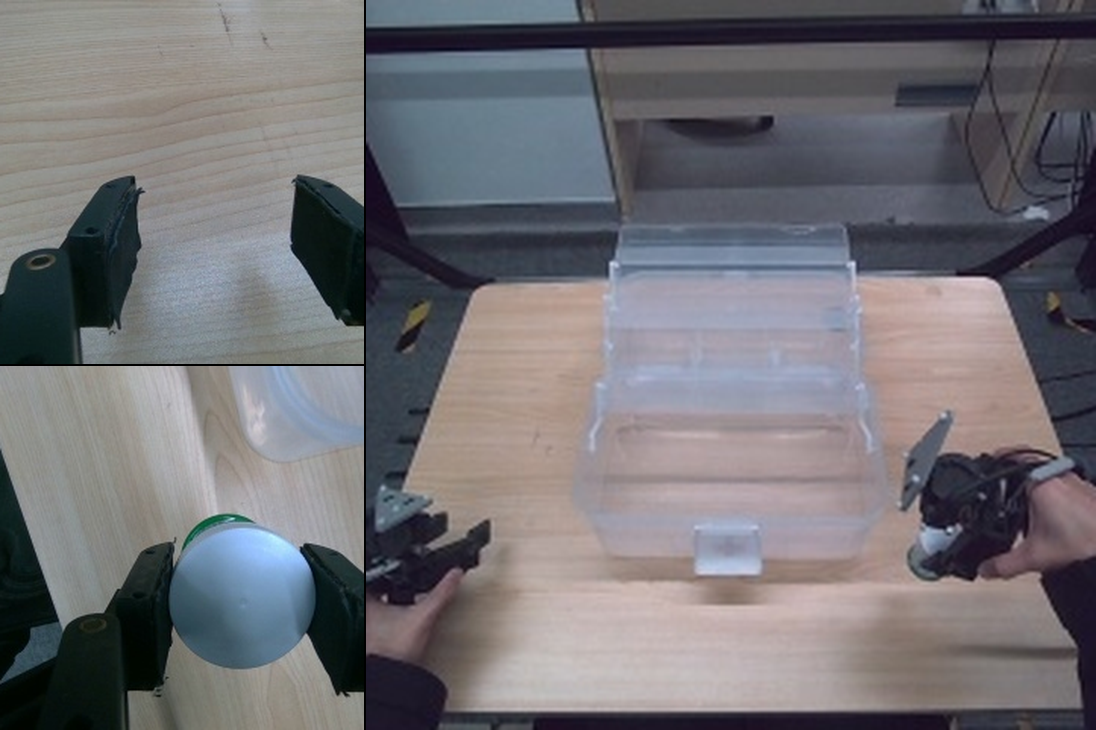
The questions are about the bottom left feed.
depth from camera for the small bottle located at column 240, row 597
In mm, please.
85 mm
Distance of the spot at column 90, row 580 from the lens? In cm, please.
22.4 cm
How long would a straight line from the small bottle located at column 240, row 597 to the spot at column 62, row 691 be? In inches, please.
1.9 in
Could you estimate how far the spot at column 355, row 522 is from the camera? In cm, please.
21.4 cm
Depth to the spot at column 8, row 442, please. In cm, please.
21.6 cm
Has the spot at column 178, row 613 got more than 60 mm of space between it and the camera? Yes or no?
yes
